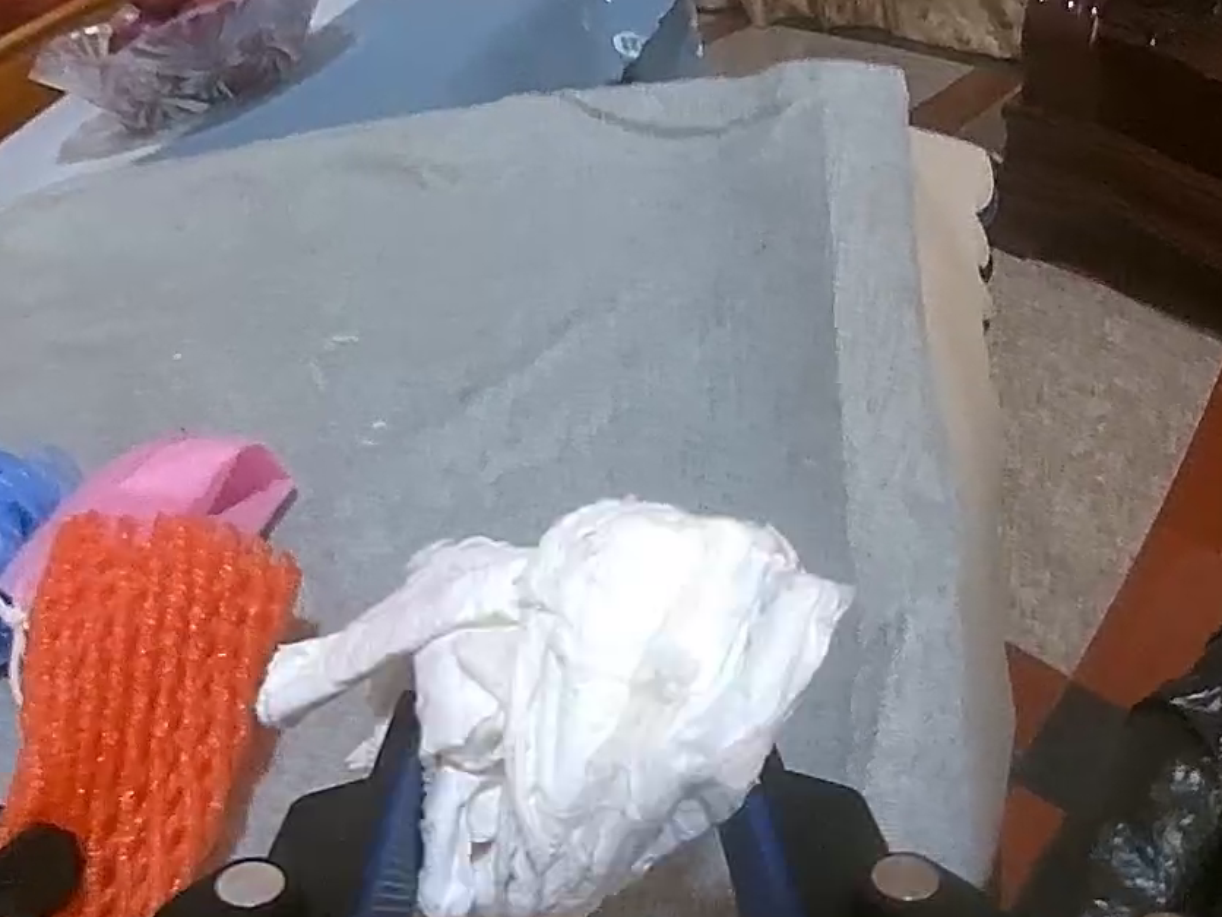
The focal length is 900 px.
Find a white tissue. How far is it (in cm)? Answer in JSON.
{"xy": [610, 683], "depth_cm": 10.2}
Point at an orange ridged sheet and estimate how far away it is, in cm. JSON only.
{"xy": [154, 623], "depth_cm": 17.7}
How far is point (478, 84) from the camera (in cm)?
56.2
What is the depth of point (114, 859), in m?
0.150
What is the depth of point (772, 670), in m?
0.104
